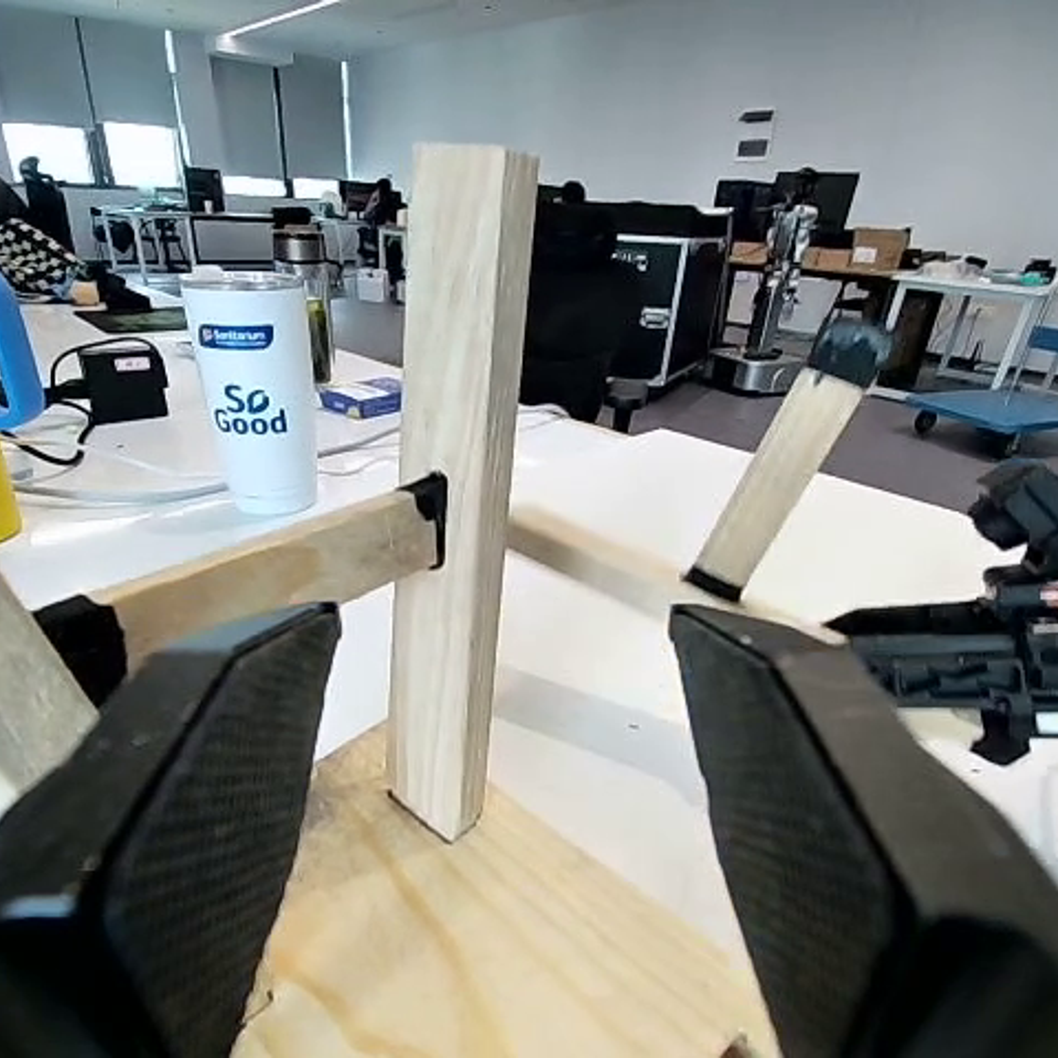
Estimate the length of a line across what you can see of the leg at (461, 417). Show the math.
Real size ≈ 21.5 cm
Endpoints: (438, 833), (477, 149)
Size in pixels = √((477 - 438)² + (833 - 149)²) = 685 px
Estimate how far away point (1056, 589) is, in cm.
22.1
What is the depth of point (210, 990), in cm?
6.3
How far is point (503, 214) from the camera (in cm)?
17.9
